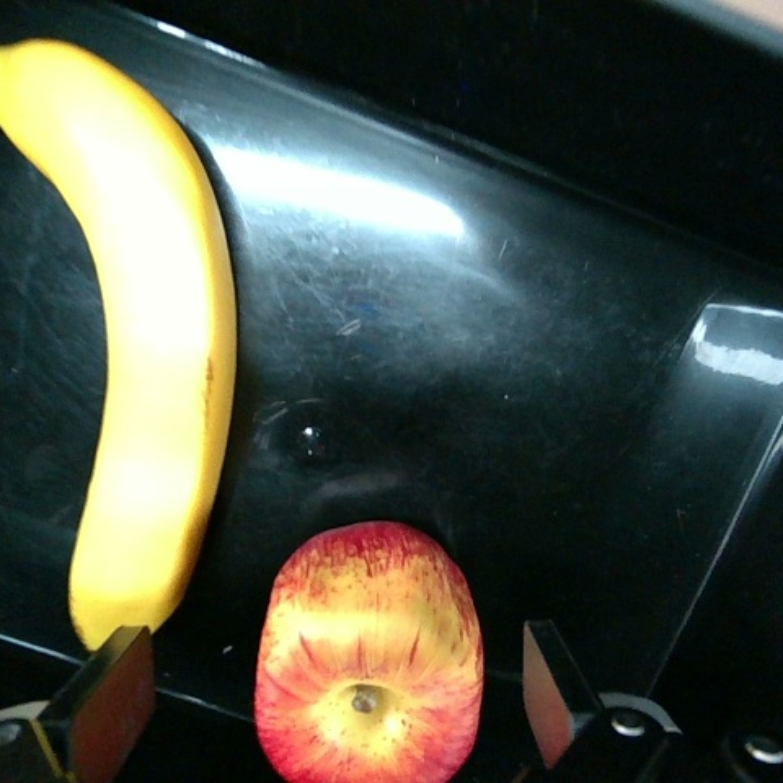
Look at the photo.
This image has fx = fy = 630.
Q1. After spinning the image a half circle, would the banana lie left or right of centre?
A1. right

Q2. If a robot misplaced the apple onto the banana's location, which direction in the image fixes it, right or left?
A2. right

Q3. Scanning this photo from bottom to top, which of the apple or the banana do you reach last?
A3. the banana

